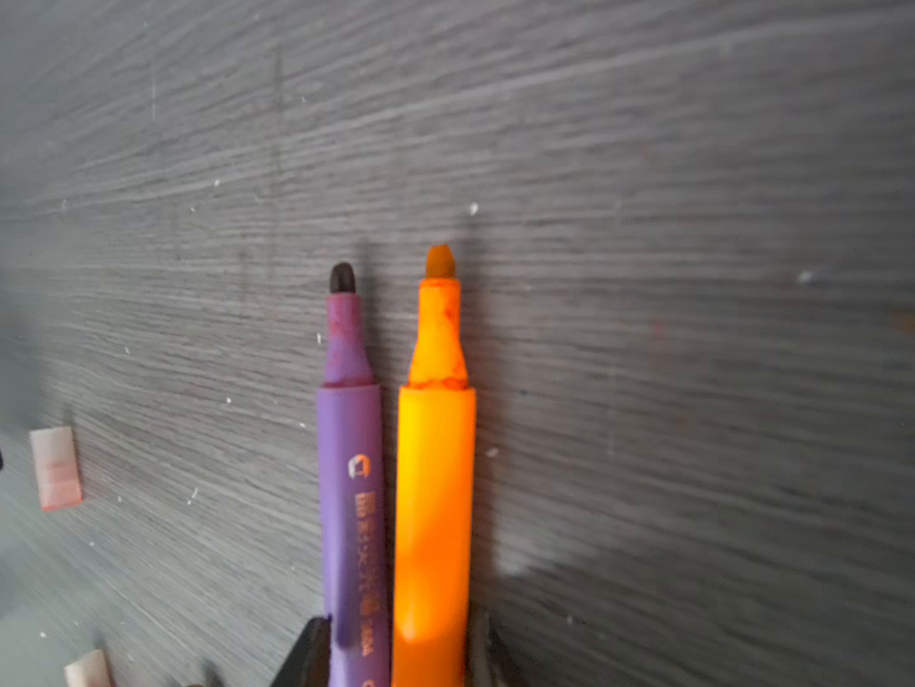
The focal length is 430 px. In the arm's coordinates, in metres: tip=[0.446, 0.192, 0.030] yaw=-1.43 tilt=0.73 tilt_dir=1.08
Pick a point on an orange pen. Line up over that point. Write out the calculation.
Orange pen: pixel (435, 396)
Where the gripper would land: (398, 637)
Offset right in the image ≈ 0.011 m
Offset up in the image ≈ 0.050 m
Image right, in the arm's axes = (cos(yaw), sin(yaw)) = (cos(-1.43), sin(-1.43)) = (0.140, -0.990)
Image up, in the arm's axes = (-sin(yaw), cos(yaw)) = (0.990, 0.140)
Move = offset right × image right + offset up × image up = 0.011 × (0.140, -0.990) + 0.050 × (0.990, 0.140) = (0.051, -0.004) m
New position = tip + move = (0.446, 0.192) + (0.051, -0.004) = (0.497, 0.188) m
Length of the move = √(0.051² + (-0.004)²) = 0.051 m
Lined up before the move (within 0.02 m)? 0.051 ≥ 0.02, so no
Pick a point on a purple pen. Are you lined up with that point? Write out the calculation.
Purple pen: pixel (349, 396)
Where the gripper would land: (398, 637)
Offset right in the image ≈ -0.010 m
Offset up in the image ≈ 0.049 m
Image right, in the arm's axes = (cos(yaw), sin(yaw)) = (cos(-1.43), sin(-1.43)) = (0.140, -0.990)
Image up, in the arm's axes = (-sin(yaw), cos(yaw)) = (0.990, 0.140)
Move = offset right × image right + offset up × image up = -0.010 × (0.140, -0.990) + 0.049 × (0.990, 0.140) = (0.047, 0.017) m
New position = tip + move = (0.446, 0.192) + (0.047, 0.017) = (0.493, 0.209) m
Length of the move = √(0.047² + 0.017²) = 0.050 m
Lined up (within 0.02 m)? 0.050 ≥ 0.02, so no
